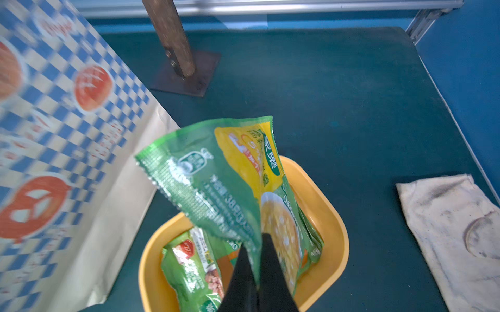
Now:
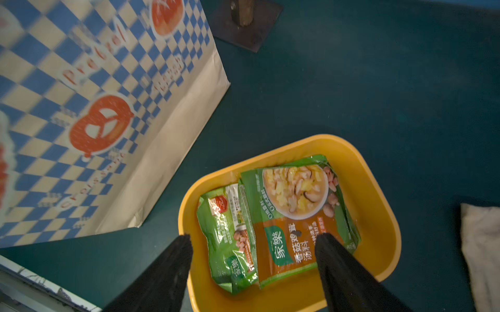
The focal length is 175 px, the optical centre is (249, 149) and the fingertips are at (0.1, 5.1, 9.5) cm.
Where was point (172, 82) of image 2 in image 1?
[114, 145]
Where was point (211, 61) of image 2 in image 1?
[155, 115]
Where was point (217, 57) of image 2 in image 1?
[162, 110]
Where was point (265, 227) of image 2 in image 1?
[231, 259]
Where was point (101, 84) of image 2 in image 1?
[25, 170]
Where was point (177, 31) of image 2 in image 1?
[108, 102]
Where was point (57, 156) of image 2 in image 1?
out of view
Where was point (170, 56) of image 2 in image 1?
[105, 124]
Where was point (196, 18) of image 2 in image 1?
[129, 86]
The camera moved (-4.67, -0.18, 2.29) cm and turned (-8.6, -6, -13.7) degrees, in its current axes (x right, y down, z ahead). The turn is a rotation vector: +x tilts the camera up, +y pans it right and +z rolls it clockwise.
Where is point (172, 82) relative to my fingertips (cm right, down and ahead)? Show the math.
Same point in image 1: (114, 145)
Lens distortion: small
Corrected for the turn = (114, 145) rotated by (8.6, 6, 13.7) degrees = (145, 91)
Shift in x = 145 - 172 = -27 px
Pixels from centre = 145 - 249 = -104 px
Depth = (focal length × move right - pixels from centre × move ahead) / shift = (175 × (-4.67) - (-104) × 2.29) / (-27) = (-817.25 - (-238.16)) / (-27) = -579.09 / (-27) = 21.4 cm
Right of the camera ≈ -9.4 cm
Down from the camera ≈ -7.6 cm
Offset = (right, down, depth) - fingertips = (-9.4, -7.6, 21.4) - (0.1, 5.1, 9.5) = (-9.5, -12.7, 11.9) cm
Would the fingertips close on that exact spot? no
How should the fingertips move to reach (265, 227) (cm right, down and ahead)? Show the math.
Same point in image 1: (231, 259)
Lens distortion: small
Corrected for the turn = (231, 259) rotated by (8.6, 6, 13.7) degrees = (230, 220)
Shift in x = 230 - 265 = -35 px
Pixels from centre = 230 - 249 = -19 px
Depth = (focal length × move right - pixels from centre × move ahead) / shift = (175 × (-4.67) - (-19) × 2.29) / (-35) = (-817.25 - (-43.51)) / (-35) = -773.74 / (-35) = 22.1 cm
Right of the camera ≈ 2.0 cm
Down from the camera ≈ 9.2 cm
Offset = (right, down, depth) - fingertips = (2.0, 9.2, 22.1) - (0.1, 5.1, 9.5) = (1.9, 4.1, 12.6) cm
Would the fingertips close on that exact spot? no
